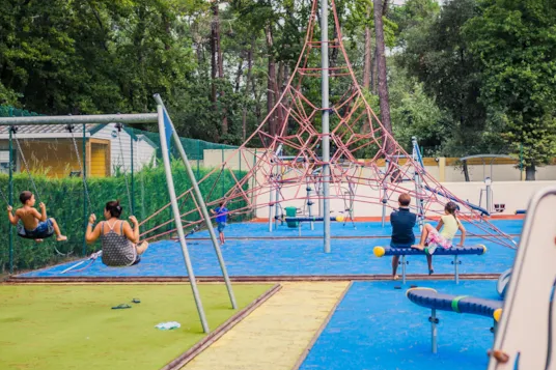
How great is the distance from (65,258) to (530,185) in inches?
742

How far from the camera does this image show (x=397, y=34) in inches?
2104

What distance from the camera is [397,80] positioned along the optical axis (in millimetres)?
60740

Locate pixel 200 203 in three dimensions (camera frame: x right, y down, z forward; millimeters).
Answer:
(-1014, 243, 10499)

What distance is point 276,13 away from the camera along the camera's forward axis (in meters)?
39.1

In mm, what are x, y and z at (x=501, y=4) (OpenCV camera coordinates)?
(10303, -8339, 34673)

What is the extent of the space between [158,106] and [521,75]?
26994 millimetres

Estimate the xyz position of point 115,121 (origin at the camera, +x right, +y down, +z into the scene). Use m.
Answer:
(-2.13, -0.85, 10.53)

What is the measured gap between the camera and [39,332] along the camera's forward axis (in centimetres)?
947

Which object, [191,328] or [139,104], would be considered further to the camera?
[139,104]

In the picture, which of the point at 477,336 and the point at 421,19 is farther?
the point at 421,19

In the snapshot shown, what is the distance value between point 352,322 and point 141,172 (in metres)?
11.1

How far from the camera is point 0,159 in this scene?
75.8ft

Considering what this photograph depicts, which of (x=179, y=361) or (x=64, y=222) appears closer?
(x=179, y=361)

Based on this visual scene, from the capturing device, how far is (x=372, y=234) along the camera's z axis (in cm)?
2213

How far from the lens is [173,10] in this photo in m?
33.1

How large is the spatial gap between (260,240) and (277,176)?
5.91ft

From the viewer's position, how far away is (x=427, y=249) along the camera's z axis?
36.6 ft

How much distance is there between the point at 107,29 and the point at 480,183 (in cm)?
1611

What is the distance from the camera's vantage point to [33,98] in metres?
30.3

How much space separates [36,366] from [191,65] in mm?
28215

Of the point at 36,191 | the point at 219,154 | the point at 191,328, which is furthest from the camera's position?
the point at 219,154

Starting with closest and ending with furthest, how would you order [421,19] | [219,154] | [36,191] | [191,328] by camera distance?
[191,328] → [36,191] → [219,154] → [421,19]
